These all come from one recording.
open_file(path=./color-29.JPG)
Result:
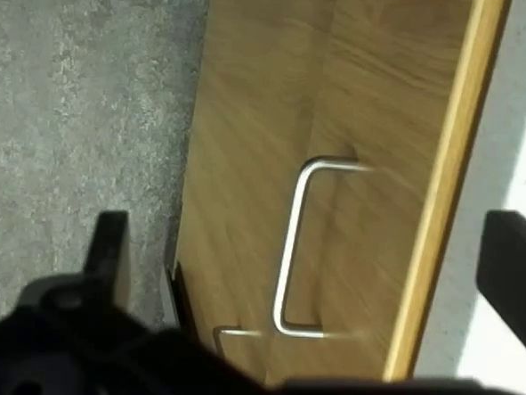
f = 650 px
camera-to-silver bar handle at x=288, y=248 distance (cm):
39.2
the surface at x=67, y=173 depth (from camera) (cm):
110.5
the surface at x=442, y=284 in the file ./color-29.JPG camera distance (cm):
30.3
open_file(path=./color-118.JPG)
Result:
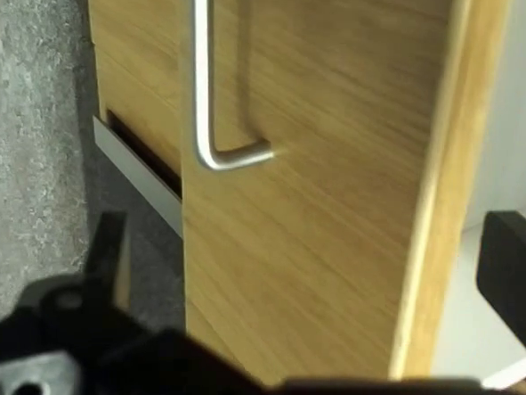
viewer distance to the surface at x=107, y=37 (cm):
82.9
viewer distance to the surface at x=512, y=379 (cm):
34.6
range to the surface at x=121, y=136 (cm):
87.8
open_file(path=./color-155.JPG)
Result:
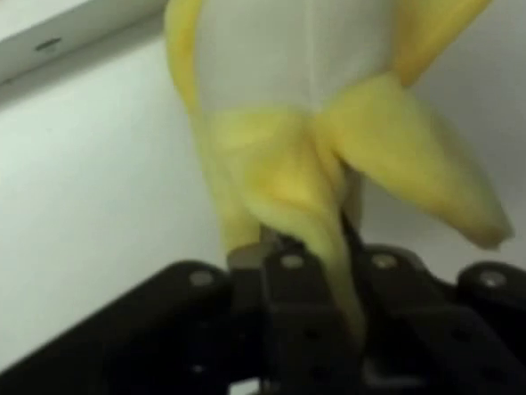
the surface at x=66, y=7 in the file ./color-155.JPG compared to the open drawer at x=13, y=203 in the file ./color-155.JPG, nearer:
surface at x=66, y=7 in the file ./color-155.JPG
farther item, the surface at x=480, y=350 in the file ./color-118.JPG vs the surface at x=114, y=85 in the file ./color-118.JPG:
surface at x=114, y=85 in the file ./color-118.JPG
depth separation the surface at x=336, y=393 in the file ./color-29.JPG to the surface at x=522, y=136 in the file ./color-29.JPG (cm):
15.3
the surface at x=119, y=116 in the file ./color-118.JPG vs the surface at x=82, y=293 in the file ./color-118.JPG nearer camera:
surface at x=82, y=293 in the file ./color-118.JPG
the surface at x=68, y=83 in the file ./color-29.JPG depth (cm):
105.0
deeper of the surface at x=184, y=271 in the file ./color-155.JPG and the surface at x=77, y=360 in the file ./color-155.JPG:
surface at x=184, y=271 in the file ./color-155.JPG
